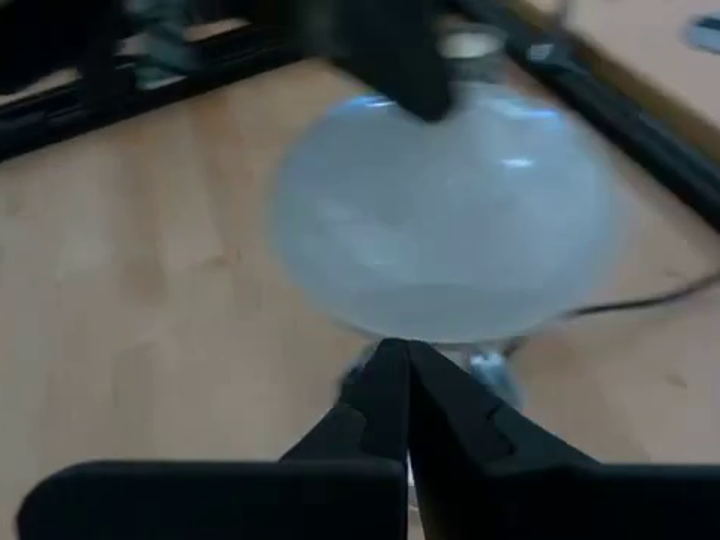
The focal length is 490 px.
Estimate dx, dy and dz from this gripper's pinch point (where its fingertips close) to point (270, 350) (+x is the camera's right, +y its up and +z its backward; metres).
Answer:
(-0.064, -0.030, -0.187)

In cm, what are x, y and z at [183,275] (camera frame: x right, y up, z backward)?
(-12.5, -0.4, -34.4)

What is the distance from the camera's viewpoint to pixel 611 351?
266 millimetres

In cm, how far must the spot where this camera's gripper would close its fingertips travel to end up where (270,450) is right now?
17.8

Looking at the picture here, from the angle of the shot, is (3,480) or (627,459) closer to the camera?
(627,459)

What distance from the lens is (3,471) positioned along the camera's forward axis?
272 mm

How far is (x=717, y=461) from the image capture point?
22.6cm

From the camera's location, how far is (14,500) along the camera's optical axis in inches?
10.29

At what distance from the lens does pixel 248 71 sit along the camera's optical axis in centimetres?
48.8

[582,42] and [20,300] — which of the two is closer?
[20,300]

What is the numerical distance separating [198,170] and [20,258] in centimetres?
15.5

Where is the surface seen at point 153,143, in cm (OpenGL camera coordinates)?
(-19.0, 11.7, -44.7)

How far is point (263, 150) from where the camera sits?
1.369 feet

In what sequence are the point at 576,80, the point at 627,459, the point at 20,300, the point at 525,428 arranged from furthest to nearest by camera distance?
the point at 576,80 → the point at 20,300 → the point at 627,459 → the point at 525,428

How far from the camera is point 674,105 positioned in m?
0.382

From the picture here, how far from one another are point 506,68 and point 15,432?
46.3cm

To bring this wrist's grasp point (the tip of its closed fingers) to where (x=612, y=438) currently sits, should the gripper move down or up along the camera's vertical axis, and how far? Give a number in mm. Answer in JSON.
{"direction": "down", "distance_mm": 64}

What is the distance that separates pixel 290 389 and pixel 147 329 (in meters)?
0.112

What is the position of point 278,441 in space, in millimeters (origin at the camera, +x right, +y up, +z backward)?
(-44, -92, -261)

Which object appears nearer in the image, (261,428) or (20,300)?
(261,428)

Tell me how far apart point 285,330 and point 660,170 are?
0.271 m

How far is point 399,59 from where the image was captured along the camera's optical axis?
0.417ft

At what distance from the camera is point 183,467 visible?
3.5cm

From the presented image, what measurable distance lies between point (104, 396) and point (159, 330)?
0.051 m

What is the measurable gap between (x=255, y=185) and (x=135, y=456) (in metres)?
0.215

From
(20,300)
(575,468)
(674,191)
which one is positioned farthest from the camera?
(20,300)

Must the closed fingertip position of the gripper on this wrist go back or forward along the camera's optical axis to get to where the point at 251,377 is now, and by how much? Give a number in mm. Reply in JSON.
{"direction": "forward", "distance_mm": 178}
